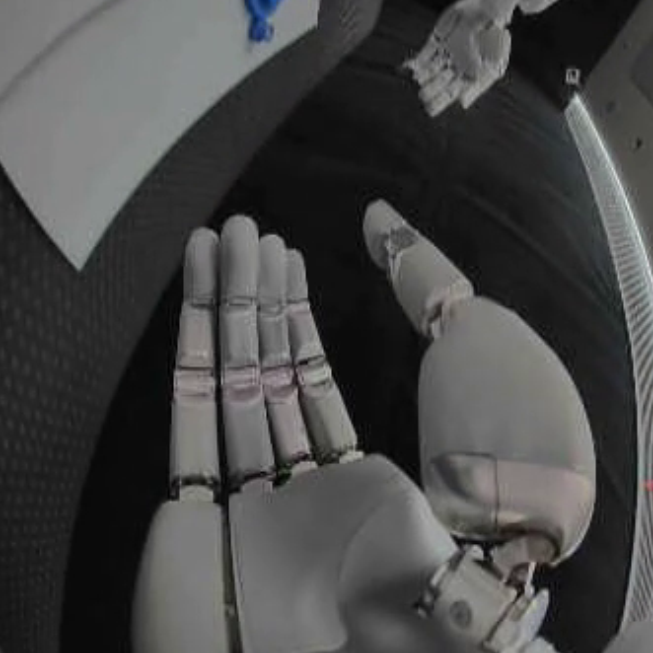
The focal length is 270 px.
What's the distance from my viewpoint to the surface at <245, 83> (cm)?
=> 24.1 centimeters
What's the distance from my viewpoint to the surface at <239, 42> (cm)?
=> 19.0 centimeters
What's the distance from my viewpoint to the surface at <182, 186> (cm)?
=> 23.4 centimeters
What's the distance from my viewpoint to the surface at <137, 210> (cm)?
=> 19.0 centimeters
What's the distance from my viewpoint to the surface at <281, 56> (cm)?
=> 27.1 centimeters
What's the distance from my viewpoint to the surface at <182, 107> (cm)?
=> 17.8 centimeters
